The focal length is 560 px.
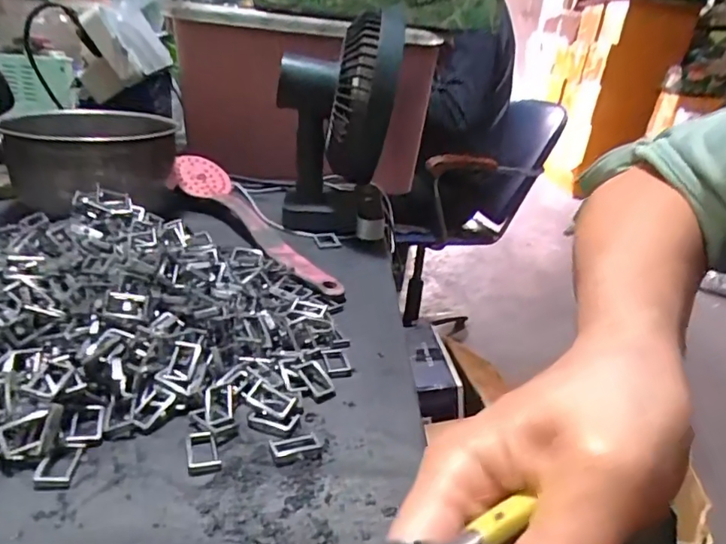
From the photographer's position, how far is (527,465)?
0.517 ft

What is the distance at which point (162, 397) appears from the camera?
0.31 m

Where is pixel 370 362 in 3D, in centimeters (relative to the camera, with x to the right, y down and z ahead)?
(0.6, 6.2, 37.9)

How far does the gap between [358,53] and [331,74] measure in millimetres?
55

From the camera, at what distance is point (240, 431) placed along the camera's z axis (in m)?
0.30

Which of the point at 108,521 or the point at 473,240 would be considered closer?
the point at 108,521

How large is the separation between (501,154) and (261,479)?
146.8 centimetres

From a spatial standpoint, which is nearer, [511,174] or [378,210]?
[378,210]

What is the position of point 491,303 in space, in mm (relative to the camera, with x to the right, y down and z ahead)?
(493, 121, 2131)

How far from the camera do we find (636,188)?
1.074ft

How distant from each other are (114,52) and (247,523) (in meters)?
0.61

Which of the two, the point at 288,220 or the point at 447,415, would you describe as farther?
the point at 447,415

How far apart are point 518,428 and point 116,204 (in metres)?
0.41

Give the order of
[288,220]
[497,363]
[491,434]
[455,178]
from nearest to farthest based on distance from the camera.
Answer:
[491,434] → [288,220] → [455,178] → [497,363]

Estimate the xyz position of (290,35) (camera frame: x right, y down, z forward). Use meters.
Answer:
(-0.084, -0.273, 0.664)

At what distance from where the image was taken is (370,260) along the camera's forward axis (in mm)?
545

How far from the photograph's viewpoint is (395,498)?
0.27 metres

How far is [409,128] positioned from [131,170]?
36.2cm

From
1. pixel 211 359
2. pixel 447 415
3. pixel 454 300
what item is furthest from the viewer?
pixel 454 300

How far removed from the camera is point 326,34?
65.7 centimetres

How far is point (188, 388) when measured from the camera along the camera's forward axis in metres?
0.31

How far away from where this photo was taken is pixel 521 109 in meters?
1.61

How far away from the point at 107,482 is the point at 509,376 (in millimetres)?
1892
